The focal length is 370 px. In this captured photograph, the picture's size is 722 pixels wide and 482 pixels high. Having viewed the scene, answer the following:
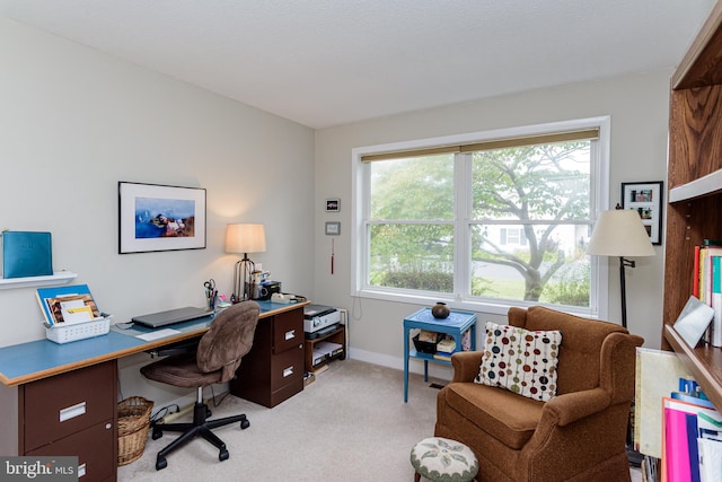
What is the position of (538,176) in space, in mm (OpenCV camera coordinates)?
(1517, -549, 3191)

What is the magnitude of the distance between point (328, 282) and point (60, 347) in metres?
2.55

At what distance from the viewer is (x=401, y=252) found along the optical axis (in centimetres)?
394

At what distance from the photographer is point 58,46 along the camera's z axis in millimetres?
2238

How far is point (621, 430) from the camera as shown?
197cm

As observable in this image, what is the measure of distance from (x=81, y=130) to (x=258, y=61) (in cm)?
120

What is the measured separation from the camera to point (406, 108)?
355cm

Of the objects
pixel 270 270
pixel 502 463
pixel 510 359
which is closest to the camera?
pixel 502 463

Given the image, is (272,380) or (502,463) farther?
(272,380)

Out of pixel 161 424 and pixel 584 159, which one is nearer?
pixel 161 424

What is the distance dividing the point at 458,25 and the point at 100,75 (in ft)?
7.46

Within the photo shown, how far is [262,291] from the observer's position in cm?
338

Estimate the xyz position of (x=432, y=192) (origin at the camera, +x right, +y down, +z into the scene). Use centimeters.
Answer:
(71, -48, 371)

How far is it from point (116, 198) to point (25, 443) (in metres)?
1.48

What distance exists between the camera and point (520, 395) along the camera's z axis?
2182 millimetres

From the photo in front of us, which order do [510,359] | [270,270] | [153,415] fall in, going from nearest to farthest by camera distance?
[510,359] → [153,415] → [270,270]

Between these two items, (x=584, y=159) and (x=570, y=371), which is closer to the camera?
(x=570, y=371)

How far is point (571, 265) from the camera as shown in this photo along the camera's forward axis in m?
3.09

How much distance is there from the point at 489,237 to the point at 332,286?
1781 mm

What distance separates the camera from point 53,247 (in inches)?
88.3

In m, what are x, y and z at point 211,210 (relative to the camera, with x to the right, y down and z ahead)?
(-1.26, -0.26, 3.15)

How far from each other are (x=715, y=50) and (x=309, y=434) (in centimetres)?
275

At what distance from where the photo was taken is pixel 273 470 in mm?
2207
